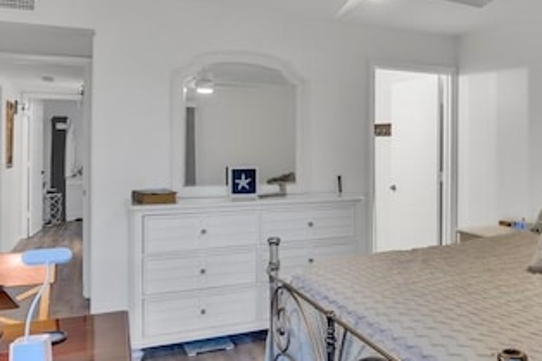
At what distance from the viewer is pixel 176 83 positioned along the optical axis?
12.6 feet

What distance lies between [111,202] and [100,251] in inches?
12.8

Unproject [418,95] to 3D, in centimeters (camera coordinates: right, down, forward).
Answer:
(148, -84, 501)

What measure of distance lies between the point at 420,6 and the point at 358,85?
2.96 feet

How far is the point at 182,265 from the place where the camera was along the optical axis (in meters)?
3.59

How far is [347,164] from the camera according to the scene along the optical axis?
14.1 ft

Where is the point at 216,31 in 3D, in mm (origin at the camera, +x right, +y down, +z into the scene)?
(-377, -1094, 3888)

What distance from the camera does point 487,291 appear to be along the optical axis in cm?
195

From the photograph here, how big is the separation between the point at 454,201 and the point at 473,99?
3.15ft

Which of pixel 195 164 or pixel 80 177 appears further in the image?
pixel 80 177

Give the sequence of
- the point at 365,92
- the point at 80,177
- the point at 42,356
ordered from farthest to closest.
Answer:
the point at 80,177 > the point at 365,92 > the point at 42,356

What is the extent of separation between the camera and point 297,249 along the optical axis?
12.6 feet

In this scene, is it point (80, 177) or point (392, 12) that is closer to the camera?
point (392, 12)

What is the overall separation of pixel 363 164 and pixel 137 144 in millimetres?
1769

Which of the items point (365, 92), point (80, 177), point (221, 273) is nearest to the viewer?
point (221, 273)

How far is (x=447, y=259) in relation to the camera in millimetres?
2427

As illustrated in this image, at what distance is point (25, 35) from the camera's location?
3928mm

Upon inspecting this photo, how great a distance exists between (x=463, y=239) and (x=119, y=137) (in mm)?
2554

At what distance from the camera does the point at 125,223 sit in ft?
12.5

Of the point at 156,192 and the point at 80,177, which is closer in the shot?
the point at 156,192

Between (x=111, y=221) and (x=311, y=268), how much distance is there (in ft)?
6.06

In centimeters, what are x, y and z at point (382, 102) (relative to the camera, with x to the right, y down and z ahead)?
(126, -87, 569)

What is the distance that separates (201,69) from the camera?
3.91 metres
